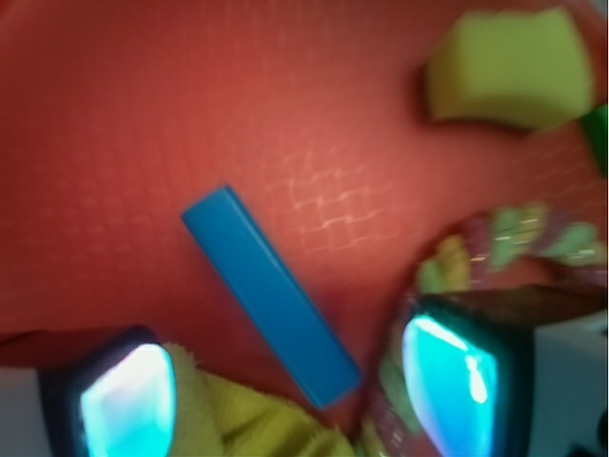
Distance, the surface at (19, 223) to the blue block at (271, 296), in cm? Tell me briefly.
Straight line: 9.1 cm.

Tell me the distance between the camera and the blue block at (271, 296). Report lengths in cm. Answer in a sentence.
It's about 9.6 cm away.

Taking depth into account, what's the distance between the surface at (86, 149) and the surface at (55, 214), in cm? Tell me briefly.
roughly 2.4 cm

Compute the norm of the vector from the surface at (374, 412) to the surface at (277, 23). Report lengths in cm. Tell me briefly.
14.0 cm

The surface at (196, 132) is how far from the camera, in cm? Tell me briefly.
10.6 cm, roughly.

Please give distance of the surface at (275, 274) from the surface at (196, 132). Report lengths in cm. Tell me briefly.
Roughly 5.5 cm.

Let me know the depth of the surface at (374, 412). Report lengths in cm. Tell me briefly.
Close to 10.3 cm.

